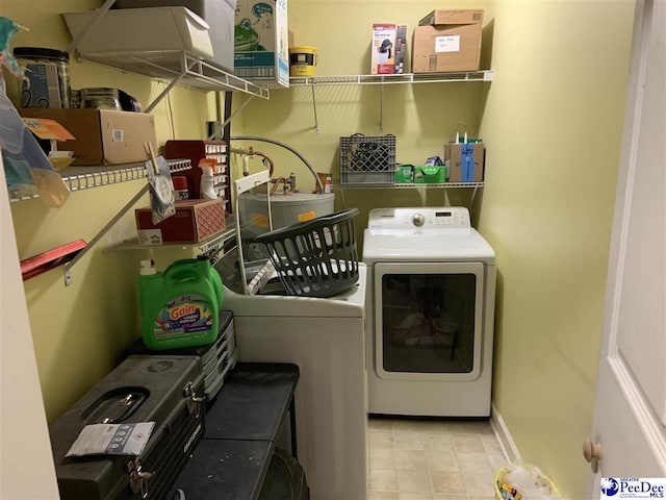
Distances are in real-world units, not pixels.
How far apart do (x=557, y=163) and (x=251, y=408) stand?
1.38m

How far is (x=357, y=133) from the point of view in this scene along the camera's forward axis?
2992 mm

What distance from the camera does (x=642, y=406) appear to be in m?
0.76

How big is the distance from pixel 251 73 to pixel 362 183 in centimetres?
97

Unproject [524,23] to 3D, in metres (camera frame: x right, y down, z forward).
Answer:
(0.85, -1.00, 2.14)

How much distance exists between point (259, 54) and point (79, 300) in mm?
1322

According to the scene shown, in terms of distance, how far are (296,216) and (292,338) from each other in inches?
31.4

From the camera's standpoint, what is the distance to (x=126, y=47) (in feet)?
4.16

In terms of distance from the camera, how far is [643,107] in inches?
31.1

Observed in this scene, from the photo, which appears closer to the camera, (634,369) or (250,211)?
(634,369)

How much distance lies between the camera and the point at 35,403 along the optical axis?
0.55m

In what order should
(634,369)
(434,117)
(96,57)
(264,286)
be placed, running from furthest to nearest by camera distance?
(434,117) → (264,286) → (96,57) → (634,369)

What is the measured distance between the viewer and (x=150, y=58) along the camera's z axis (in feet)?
4.58

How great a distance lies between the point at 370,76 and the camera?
275cm

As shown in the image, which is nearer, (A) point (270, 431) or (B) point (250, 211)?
(A) point (270, 431)

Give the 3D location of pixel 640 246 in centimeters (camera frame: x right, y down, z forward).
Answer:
(49, -1, 77)

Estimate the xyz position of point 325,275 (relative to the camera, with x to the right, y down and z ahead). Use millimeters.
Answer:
(-29, 96, 1814)

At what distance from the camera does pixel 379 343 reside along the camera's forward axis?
259cm

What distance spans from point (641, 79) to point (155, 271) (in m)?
1.28

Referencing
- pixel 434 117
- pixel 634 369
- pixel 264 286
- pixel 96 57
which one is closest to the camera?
pixel 634 369

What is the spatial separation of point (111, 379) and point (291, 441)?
835mm

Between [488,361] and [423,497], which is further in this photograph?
[488,361]

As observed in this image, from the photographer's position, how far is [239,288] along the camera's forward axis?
1.88 meters
